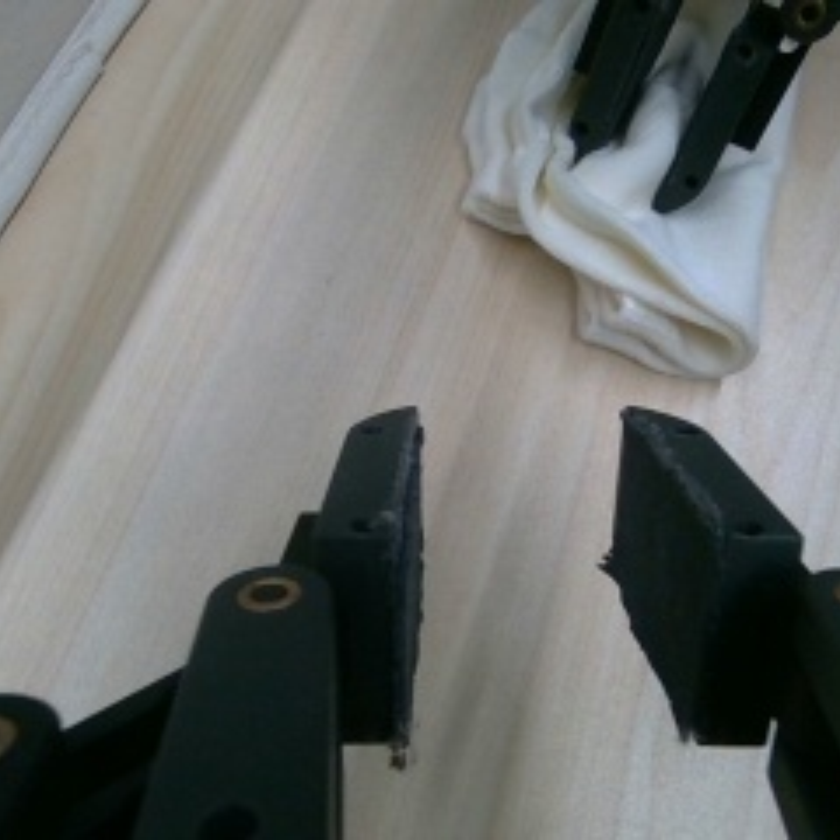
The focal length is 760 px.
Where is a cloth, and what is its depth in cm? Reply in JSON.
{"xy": [670, 271], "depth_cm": 15.3}
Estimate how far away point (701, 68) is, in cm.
16.3
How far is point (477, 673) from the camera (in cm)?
14.4
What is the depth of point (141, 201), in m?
0.175
